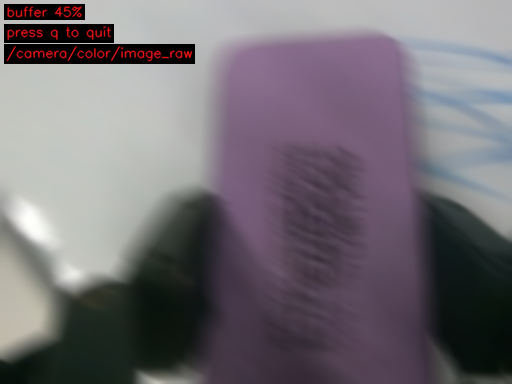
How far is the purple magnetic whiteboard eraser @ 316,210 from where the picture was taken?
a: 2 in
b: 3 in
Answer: b
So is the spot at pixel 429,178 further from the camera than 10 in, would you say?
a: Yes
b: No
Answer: b
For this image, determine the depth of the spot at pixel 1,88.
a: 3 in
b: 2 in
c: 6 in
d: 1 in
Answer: c
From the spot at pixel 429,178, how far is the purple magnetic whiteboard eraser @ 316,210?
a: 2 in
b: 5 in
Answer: a
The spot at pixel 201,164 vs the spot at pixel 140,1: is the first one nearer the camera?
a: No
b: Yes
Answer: b
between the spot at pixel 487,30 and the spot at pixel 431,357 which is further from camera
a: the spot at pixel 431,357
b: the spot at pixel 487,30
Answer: b
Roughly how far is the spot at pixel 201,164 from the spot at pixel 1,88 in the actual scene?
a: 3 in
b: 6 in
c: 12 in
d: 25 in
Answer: a
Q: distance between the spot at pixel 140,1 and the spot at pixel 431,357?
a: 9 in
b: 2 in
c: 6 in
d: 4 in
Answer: c
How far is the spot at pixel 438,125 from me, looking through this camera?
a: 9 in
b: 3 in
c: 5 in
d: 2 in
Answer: c
